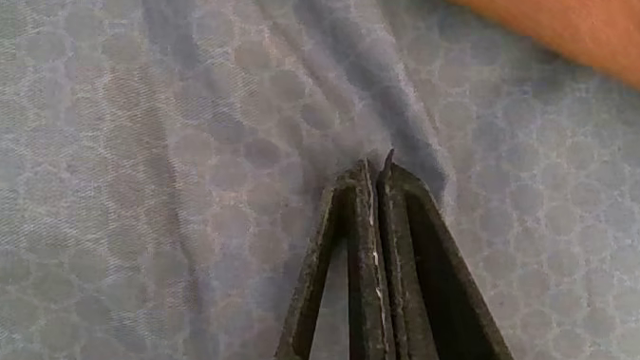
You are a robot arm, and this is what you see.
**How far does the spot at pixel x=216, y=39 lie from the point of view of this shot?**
Approximately 11.6cm.

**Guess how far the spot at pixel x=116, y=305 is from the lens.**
Approximately 11.6cm.

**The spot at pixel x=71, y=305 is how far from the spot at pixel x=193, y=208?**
Approximately 2.9cm.

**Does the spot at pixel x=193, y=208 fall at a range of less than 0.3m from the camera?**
Yes.

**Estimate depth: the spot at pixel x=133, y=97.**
Approximately 11.6cm.

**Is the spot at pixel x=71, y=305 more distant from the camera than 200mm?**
No.

